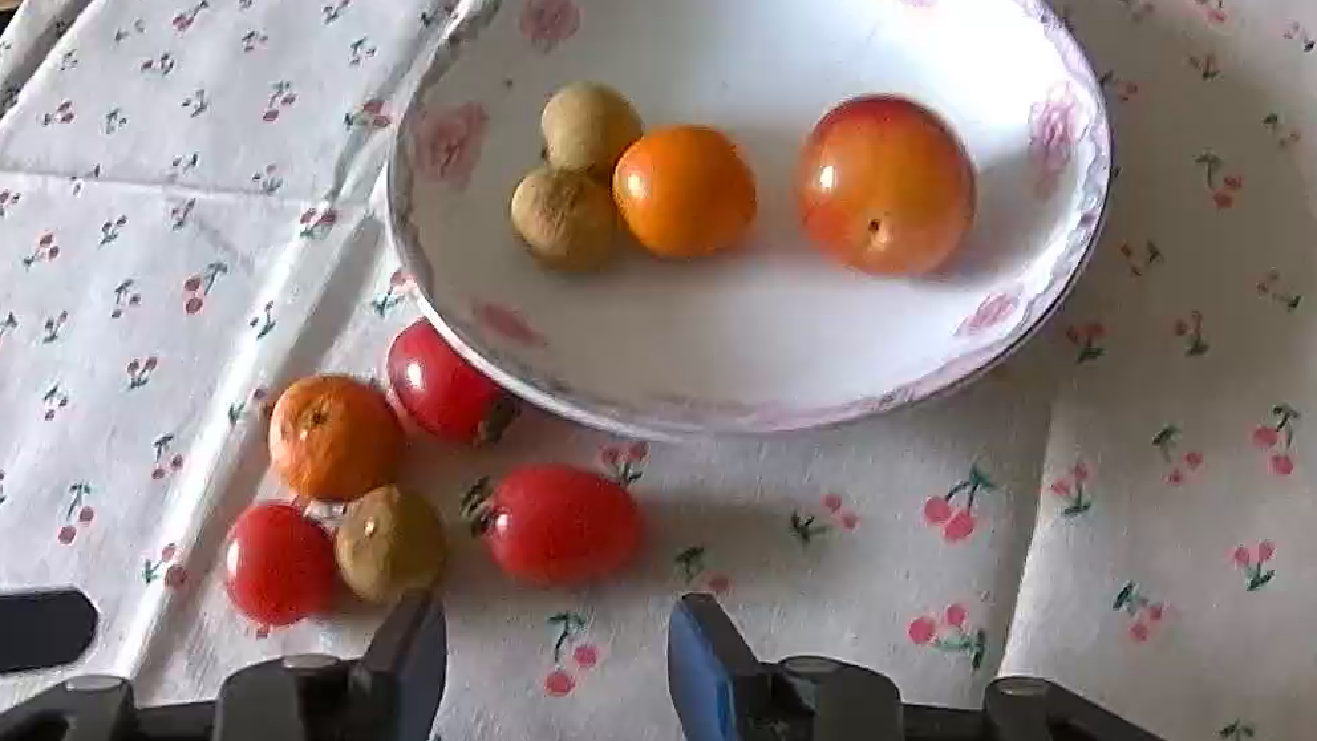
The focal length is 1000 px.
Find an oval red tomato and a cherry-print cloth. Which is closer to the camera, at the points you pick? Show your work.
Oval red tomato: pixel (282, 565), depth ≈ 21.7 cm
Cherry-print cloth: pixel (1234, 498), depth ≈ 18.6 cm
Depths: 18.6 < 21.7
Closer to the camera: cherry-print cloth
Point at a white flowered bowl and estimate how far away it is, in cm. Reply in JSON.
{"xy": [754, 13], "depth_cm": 27.8}
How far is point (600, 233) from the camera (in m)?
0.24
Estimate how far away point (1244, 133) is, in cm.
22.8
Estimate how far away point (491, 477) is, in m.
0.24
